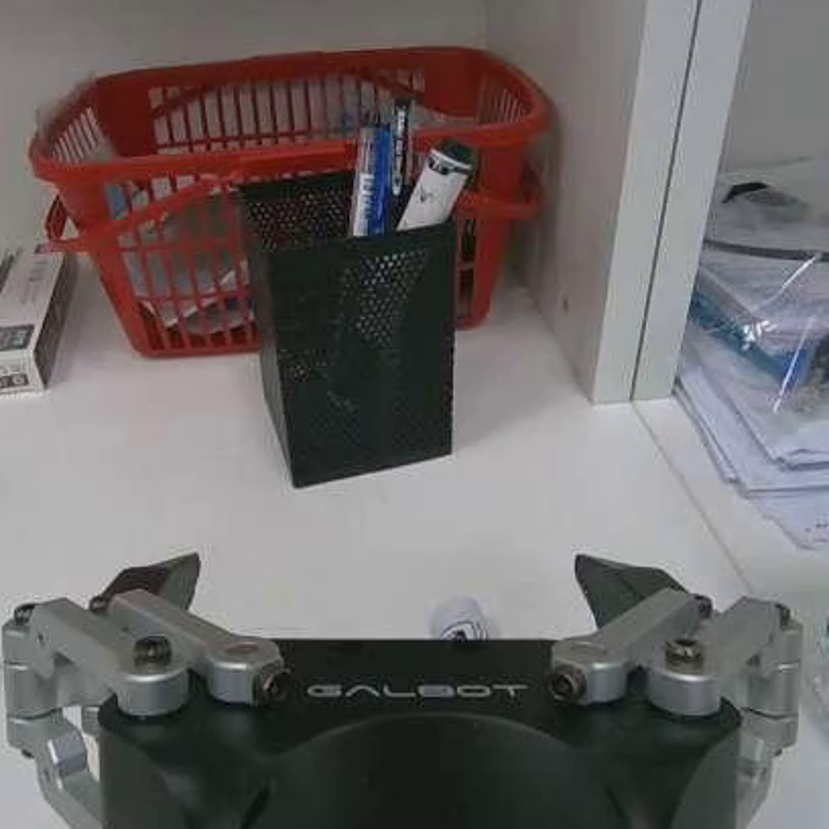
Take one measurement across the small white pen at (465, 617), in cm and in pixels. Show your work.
Real span ~ 1.8 cm
Opposite edges: (431, 617), (486, 617)
Span in pixels = 486 - 431 = 55 px
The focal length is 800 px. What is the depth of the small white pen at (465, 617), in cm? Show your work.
Distance = focal length * real span / span in pixels = 800 * 1.8 / 55 = 26.2 cm
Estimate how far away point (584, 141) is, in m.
0.35
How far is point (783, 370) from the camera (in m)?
0.35
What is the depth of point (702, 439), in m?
0.35
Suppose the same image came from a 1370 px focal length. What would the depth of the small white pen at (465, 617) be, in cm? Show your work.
Distance = focal length * real span / span in pixels = 1370 * 1.8 / 55 = 44.8 cm
